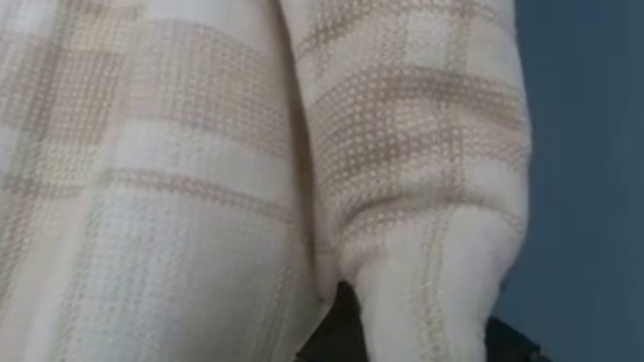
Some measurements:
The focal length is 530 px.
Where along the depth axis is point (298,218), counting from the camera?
111 mm
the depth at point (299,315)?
108 mm
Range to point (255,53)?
114 mm
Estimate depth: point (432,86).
98 mm
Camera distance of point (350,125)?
99 mm
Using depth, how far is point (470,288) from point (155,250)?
55 mm
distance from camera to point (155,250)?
95 mm
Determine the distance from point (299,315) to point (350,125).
40 mm
